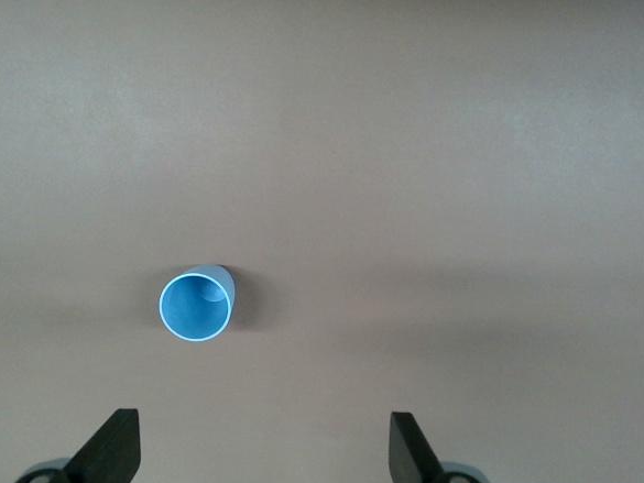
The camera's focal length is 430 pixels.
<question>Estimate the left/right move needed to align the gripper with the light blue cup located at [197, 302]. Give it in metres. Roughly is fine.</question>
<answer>Left 0.11 m.</answer>
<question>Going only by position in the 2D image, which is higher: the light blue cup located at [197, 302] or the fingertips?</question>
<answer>The light blue cup located at [197, 302].</answer>
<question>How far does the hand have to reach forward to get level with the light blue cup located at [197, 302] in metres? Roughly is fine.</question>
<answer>0.39 m.</answer>
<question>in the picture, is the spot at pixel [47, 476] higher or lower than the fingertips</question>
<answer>Lower.</answer>
